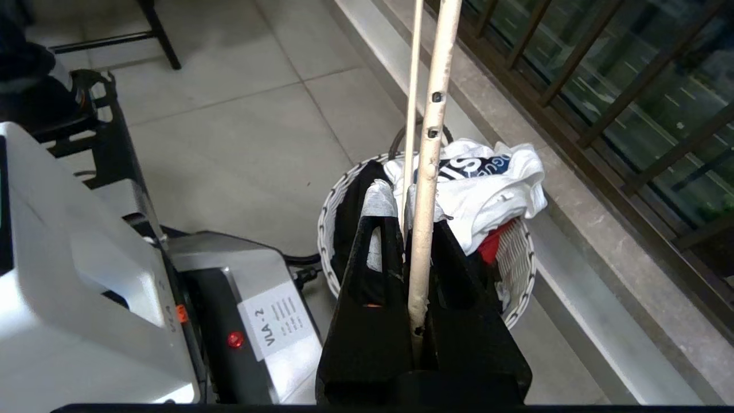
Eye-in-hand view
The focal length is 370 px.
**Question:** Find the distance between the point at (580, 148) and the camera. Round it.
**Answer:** That's 31 in.

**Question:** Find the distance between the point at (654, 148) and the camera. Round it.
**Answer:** That's 28 in.

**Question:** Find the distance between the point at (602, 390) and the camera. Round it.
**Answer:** That's 33 in.

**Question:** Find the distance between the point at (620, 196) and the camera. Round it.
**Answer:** That's 29 in.

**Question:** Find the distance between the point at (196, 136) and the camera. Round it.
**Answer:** That's 44 in.

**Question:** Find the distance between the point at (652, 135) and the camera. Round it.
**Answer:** That's 27 in.

